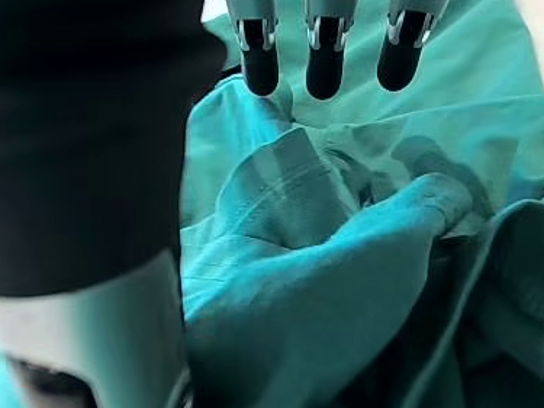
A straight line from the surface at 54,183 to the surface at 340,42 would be thirteen centimetres long.
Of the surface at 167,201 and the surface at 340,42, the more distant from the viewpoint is the surface at 340,42.
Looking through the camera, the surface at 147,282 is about seven centimetres away.
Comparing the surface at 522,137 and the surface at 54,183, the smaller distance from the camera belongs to the surface at 54,183.
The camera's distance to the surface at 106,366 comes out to seven centimetres.
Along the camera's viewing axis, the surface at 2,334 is seven centimetres out.
